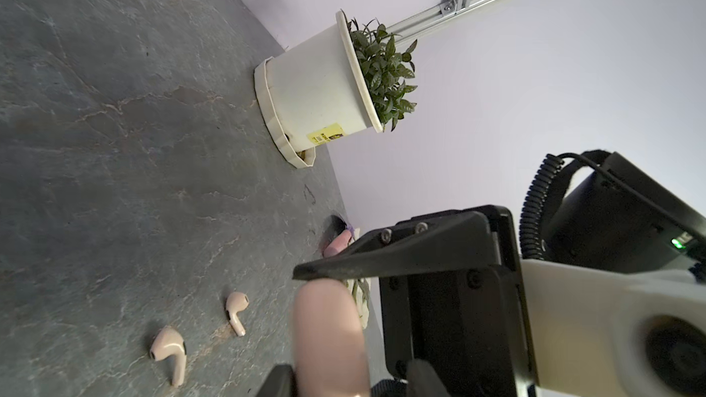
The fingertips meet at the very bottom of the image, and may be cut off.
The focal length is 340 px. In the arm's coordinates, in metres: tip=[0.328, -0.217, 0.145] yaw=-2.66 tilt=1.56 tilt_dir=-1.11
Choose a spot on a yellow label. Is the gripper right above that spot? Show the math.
Yellow label: at (330, 133)
Going straight down, the gripper lands at: (343, 382)
Error right in the picture ≈ 0.057 m (as if seen from straight overhead; perspective puts the point's pixel left of the landing spot)
Error up in the picture ≈ 0.407 m
Picture right, in the arm's axes = (cos(yaw), sin(yaw)) = (cos(-2.66), sin(-2.66)) = (-0.886, -0.463)
Picture up, in the arm's axes = (-sin(yaw), cos(yaw)) = (0.463, -0.886)
Move = error right * picture right + error up * picture up = 0.057 * (-0.886, -0.463) + 0.407 * (0.463, -0.886) = (0.138, -0.387) m
Target = tip + move = (0.328, -0.217) + (0.138, -0.387) = (0.466, -0.604) m
Length of the move = sqrt(0.138^2 + (-0.387)^2) = 0.411 m
Lined up (within 0.02 m)? 0.411 >= 0.02, so no
